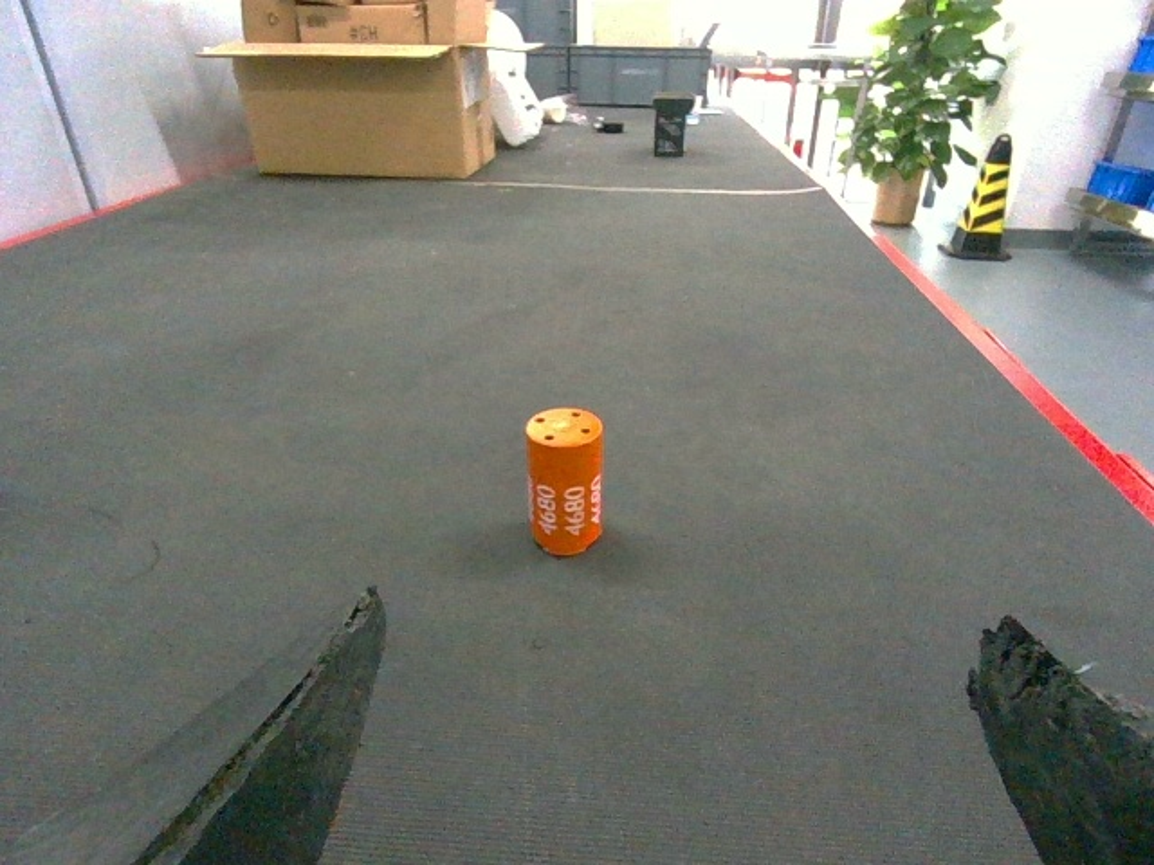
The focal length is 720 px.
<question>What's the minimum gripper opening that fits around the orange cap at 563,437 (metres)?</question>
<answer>approximately 0.043 m</answer>
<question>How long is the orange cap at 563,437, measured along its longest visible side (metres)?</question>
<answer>approximately 0.091 m</answer>
